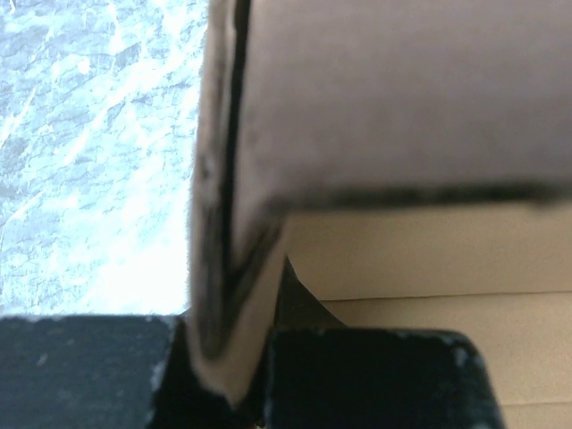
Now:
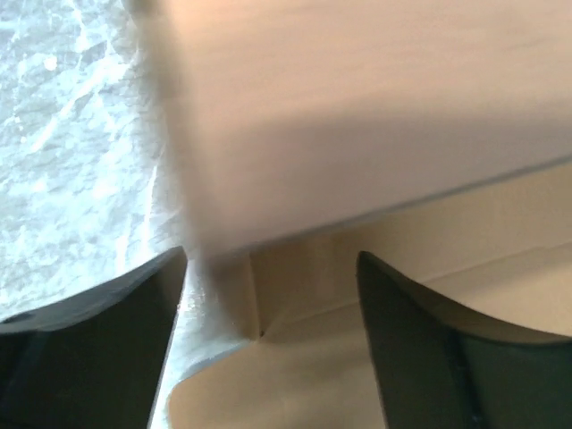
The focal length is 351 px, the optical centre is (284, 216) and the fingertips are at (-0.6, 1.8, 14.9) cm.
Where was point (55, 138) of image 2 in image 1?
[87, 150]
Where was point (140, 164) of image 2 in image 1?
[170, 185]
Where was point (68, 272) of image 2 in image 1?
[97, 293]
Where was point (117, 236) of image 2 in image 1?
[145, 260]
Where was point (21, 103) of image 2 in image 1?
[55, 110]
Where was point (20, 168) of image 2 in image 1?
[52, 181]
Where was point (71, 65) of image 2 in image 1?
[105, 69]
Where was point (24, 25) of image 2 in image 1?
[58, 21]
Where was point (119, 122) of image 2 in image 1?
[150, 137]
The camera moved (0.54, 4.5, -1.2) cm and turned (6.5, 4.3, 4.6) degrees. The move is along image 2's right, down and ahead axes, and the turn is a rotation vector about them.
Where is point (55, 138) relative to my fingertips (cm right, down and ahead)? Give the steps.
Match in image 1: (87, 150)
Lens distortion: small
Corrected for the turn = (87, 150) rotated by (-6.5, -4.3, -4.6) degrees = (50, 206)
Disparity in y = 206 - 138 = 68 px
Pixels from centre = 206 - 216 = -10 px
Depth = (focal length · move down - pixels from centre · move ahead) / disparity = (351 · 4.5 - (-10) · (-1.2)) / 68 = (1579.5 - 12) / 68 = 1567.5 / 68 = 23.1 cm
Right of the camera ≈ -15.3 cm
Down from the camera ≈ -5.3 cm
Offset = (right, down, depth) - fingertips = (-15.3, -5.3, 23.1) - (-0.6, 1.8, 14.9) = (-14.7, -7.1, 8.2) cm
Would the fingertips close on that exact spot? no
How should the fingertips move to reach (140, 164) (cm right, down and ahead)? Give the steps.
Match in image 1: (170, 185)
Lens distortion: small
Corrected for the turn = (170, 185) rotated by (-6.5, -4.3, -4.6) degrees = (140, 235)
Disparity in y = 235 - 164 = 71 px
Pixels from centre = 235 - 216 = 19 px
Depth = (focal length · move down - pixels from centre · move ahead) / disparity = (351 · 4.5 - 19 · (-1.2)) / 71 = (1579.5 - (-22.8)) / 71 = 1602.3 / 71 = 22.6 cm
Right of the camera = (x - centre x) · depth / focal length = (140 - 284) · 22.6 / 351 = -9.3 cm
Down from the camera = (y - centre y) · depth / focal length = (164 - 216) · 22.6 / 351 = -3.3 cm
Offset = (right, down, depth) - fingertips = (-9.3, -3.3, 22.6) - (-0.6, 1.8, 14.9) = (-8.7, -5.1, 7.7) cm
Would the fingertips close on that exact spot? no
